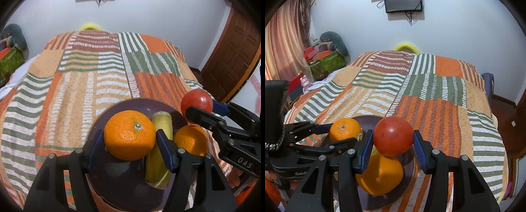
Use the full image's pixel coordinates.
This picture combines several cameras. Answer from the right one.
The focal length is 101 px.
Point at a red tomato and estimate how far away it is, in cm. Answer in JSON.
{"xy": [393, 136], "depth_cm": 9.5}
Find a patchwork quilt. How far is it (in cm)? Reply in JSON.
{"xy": [436, 106], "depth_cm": 23.7}
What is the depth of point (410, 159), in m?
0.149
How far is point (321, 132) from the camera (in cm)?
15.3
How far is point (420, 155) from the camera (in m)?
0.077
